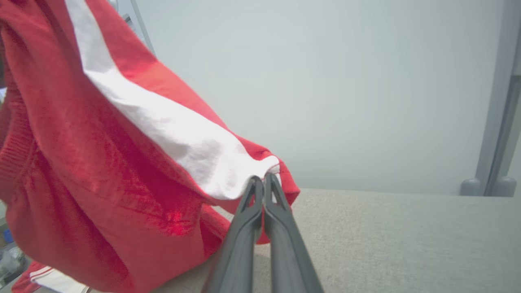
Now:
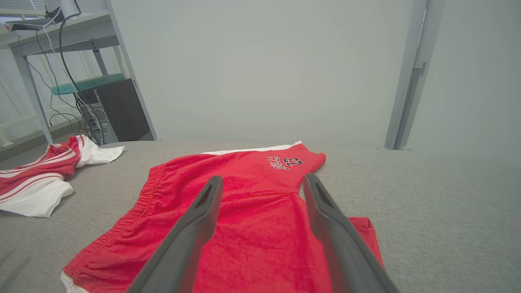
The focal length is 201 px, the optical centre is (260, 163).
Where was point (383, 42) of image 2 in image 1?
[463, 51]
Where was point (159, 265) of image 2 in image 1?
on the gripper
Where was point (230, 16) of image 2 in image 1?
[268, 48]
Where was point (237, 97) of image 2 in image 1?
[280, 131]
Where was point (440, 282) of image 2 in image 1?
out of view
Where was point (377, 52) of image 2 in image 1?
[456, 65]
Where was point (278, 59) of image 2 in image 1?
[325, 86]
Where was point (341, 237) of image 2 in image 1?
on the gripper
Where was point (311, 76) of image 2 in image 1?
[367, 101]
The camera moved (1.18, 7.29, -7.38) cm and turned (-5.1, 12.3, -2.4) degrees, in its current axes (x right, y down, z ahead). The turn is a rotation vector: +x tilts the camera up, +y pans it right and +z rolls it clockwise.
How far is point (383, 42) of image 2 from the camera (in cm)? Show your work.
Same point in image 1: (463, 51)
Lens distortion: too large to triangulate
Depth: about 53.5 cm
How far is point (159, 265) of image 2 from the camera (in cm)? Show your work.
Same point in image 1: it moves with the camera, so can't triangulate
Depth: about 6.0 cm
